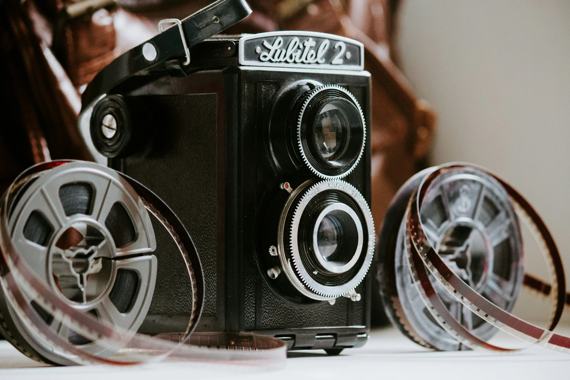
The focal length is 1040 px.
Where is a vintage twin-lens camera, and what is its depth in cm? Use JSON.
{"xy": [254, 179], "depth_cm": 38.0}
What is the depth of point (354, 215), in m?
0.390
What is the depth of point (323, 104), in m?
0.380
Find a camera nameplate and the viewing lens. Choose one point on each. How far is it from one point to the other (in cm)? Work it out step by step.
Camera nameplate: at (301, 50), depth ~ 39.5 cm
Viewing lens: at (332, 133), depth ~ 38.8 cm
Offset in the image plane ~ 3.4 cm
Depth offset = 39.5 - 38.8 = 0.7 cm
Distance = sqrt(offset in the image plane**2 + depth offset**2) = sqrt(3.4**2 + 0.7**2) = 3.5 cm
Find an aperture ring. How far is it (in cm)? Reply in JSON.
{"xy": [296, 249], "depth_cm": 37.8}
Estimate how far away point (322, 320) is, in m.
0.400
